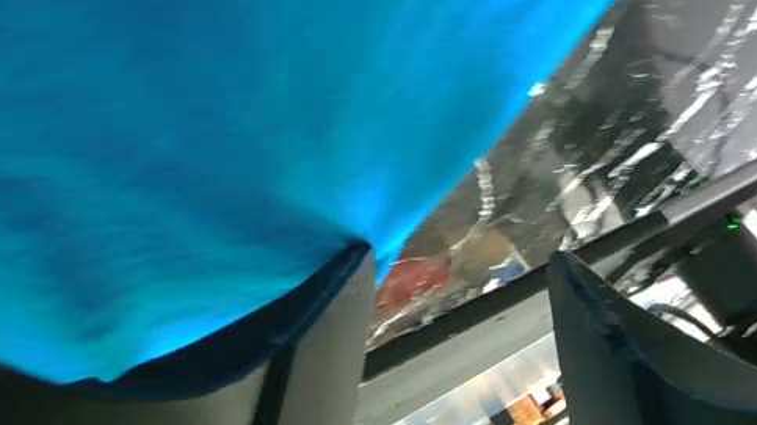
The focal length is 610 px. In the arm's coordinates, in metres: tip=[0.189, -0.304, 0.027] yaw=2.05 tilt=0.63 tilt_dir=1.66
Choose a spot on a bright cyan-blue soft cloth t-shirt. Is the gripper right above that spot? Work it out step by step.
Bright cyan-blue soft cloth t-shirt: at (198, 33)
Where the gripper would land: (427, 213)
Gap right in the picture ≈ -0.027 m
Gap up in the picture ≈ 0.084 m
Picture right, in the arm's axes = (cos(yaw), sin(yaw)) = (cos(2.05), sin(2.05)) = (-0.461, 0.887)
Picture up, in the arm's axes = (-sin(yaw), cos(yaw)) = (-0.887, -0.461)
Move = gap right × picture right + gap up × picture up = -0.027 × (-0.461, 0.887) + 0.084 × (-0.887, -0.461) = (-0.062, -0.063) m
Goal = tip + move = (0.189, -0.304) + (-0.062, -0.063) = (0.127, -0.367) m
Length of the move = √((-0.062)² + (-0.063)²) = 0.088 m
Lined up (within 0.02 m)? 0.088 ≥ 0.02, so no
